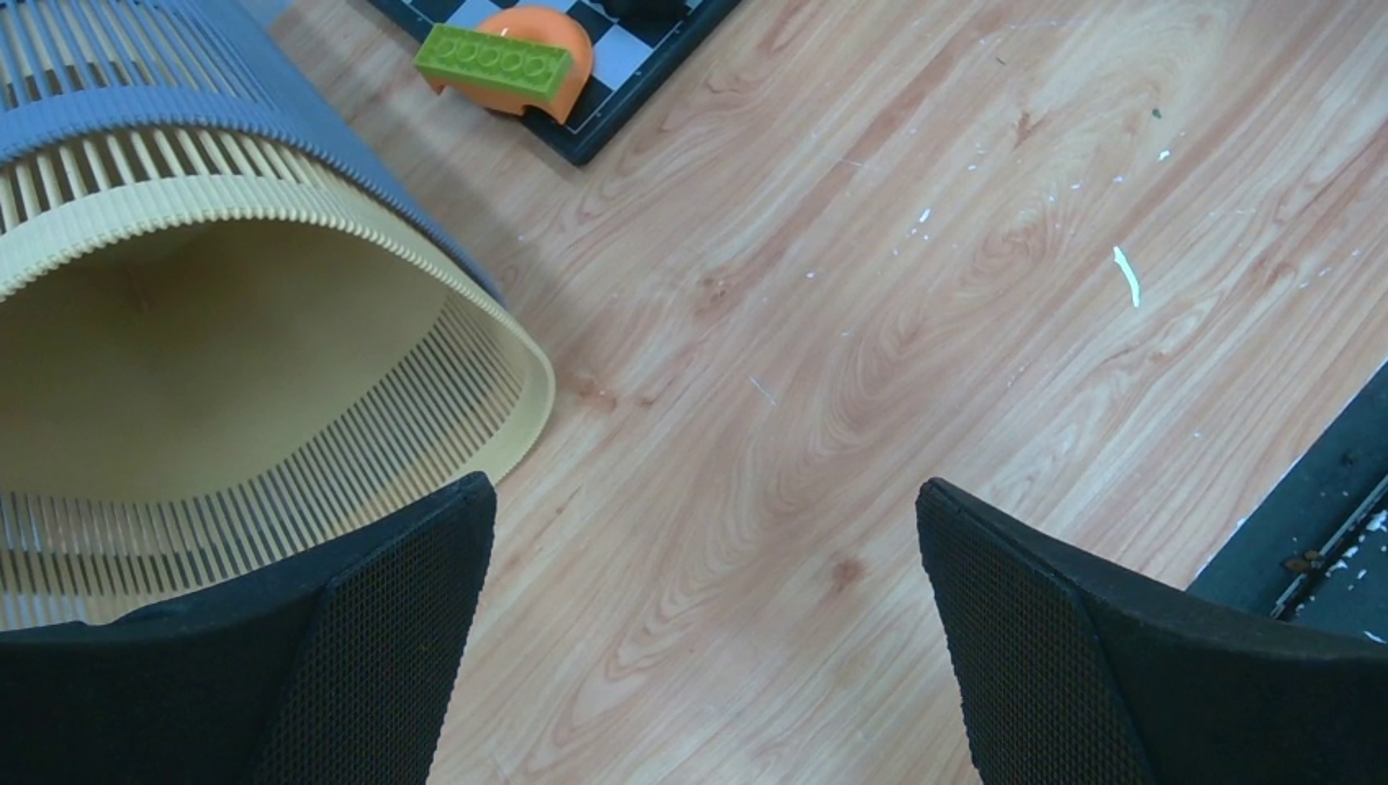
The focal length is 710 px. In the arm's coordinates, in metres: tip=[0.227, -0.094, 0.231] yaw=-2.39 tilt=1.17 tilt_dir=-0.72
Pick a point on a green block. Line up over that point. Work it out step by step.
Green block: at (465, 56)
Going straight down, the gripper lands at: (807, 558)
Gap right in the picture ≈ -0.193 m
Gap up in the picture ≈ 0.291 m
Picture right, in the arm's axes = (cos(yaw), sin(yaw)) = (cos(-2.39), sin(-2.39)) = (-0.731, -0.683)
Picture up, in the arm's axes = (-sin(yaw), cos(yaw)) = (0.683, -0.731)
Move = gap right × picture right + gap up × picture up = -0.193 × (-0.731, -0.683) + 0.291 × (0.683, -0.731) = (0.340, -0.081) m
New position = tip + move = (0.227, -0.094) + (0.340, -0.081) = (0.567, -0.175) m
Length of the move = √(0.340² + (-0.081)²) = 0.350 m
Lined up already (within 0.02 m)? 0.350 ≥ 0.02, so no
